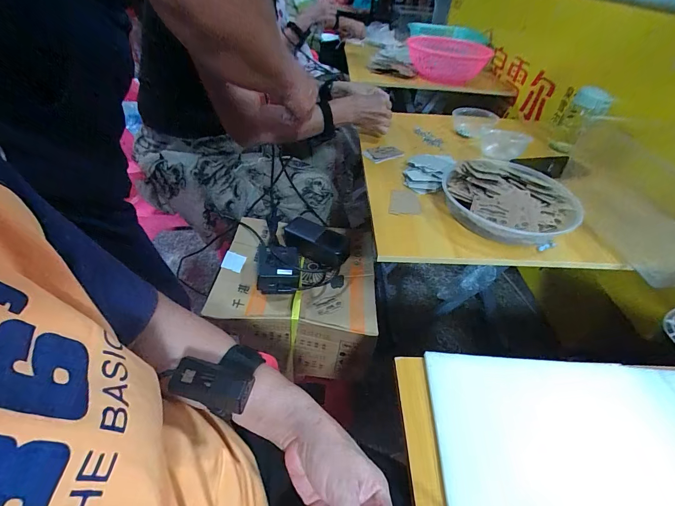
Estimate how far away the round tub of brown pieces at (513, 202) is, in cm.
61.2
